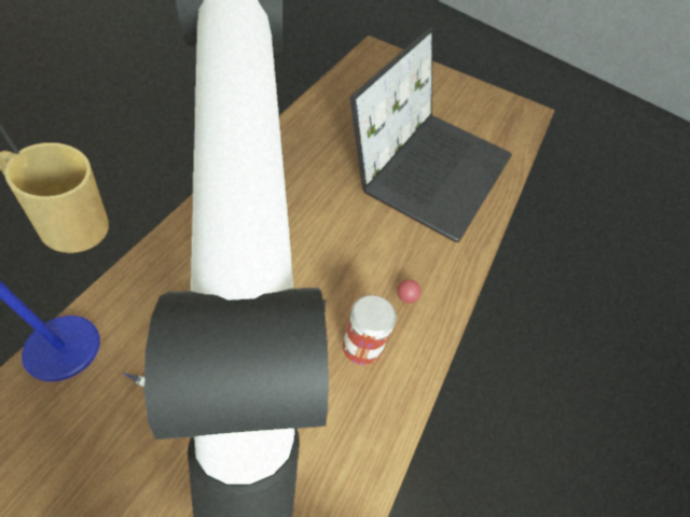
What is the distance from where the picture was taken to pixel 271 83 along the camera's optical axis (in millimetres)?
337

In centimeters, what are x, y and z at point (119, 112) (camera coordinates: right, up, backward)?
(-123.6, 79.9, -233.1)

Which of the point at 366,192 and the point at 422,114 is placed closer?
the point at 366,192

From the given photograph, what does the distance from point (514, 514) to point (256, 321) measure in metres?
1.597

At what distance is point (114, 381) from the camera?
63.5cm

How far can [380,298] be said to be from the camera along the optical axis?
24.75 inches

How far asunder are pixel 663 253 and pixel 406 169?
1978 millimetres

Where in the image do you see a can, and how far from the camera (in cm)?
[368,329], 59.8 cm

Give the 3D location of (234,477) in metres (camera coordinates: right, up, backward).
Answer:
(-0.066, -0.131, -0.255)

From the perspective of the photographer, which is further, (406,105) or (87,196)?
(406,105)

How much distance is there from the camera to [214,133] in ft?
0.953

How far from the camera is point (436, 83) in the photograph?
3.905ft

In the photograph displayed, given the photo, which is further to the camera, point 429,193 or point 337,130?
point 337,130

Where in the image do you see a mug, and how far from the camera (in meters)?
(54,177), 0.459 meters

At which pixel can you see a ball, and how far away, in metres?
[409, 291], 0.741 metres

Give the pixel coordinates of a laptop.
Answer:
(421, 148)

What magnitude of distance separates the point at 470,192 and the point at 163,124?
1.962 m

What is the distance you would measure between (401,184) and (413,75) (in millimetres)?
240

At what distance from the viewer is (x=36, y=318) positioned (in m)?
0.568

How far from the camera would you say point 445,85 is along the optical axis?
119.0 cm

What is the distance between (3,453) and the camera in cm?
56.6
